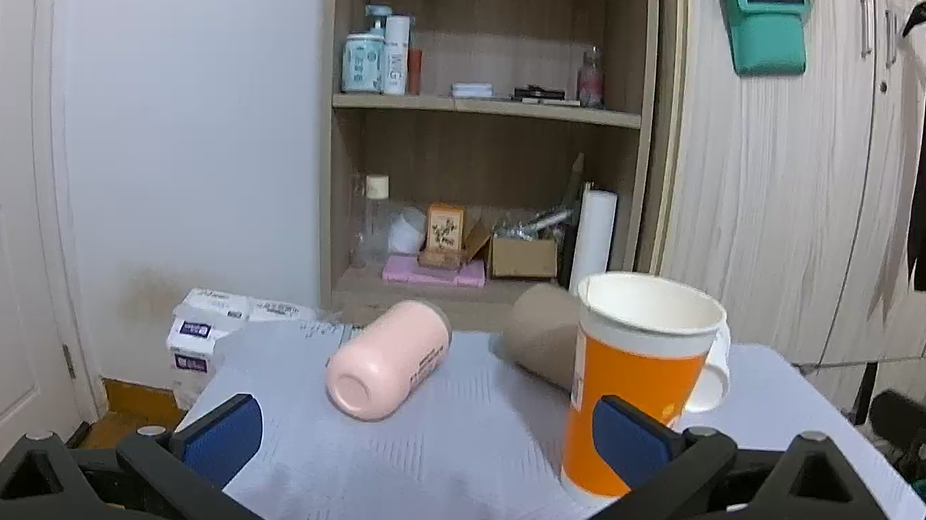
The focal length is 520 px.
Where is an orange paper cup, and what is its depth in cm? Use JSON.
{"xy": [636, 377], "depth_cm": 25.0}
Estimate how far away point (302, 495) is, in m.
0.290
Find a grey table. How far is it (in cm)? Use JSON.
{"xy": [429, 460], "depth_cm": 33.3}
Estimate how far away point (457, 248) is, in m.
0.959
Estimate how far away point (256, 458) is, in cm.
31.8
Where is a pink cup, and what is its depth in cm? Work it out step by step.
Location: (391, 361)
Opposite edges: (360, 331), (416, 387)
Span in pixels = √((416 - 360)² + (387 - 331)²) = 79 px
Actual span ≈ 5.9 cm
Distance = focal length × actual span / span in pixels = 520 × 5.9 / 79 = 38.8 cm
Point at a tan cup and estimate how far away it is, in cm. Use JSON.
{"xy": [543, 336], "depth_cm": 41.2}
